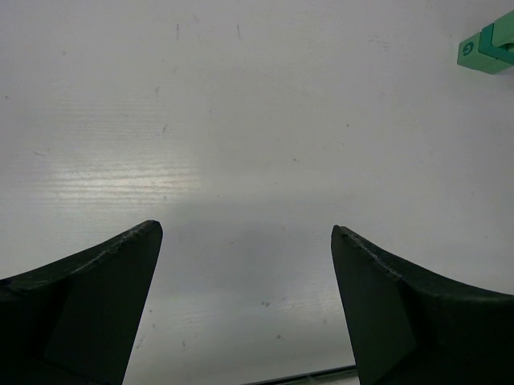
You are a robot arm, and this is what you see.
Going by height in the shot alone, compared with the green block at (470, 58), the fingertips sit lower.
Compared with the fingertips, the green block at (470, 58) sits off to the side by 271 mm to the right.
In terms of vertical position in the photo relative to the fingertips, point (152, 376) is further down.
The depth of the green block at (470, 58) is 391 mm.
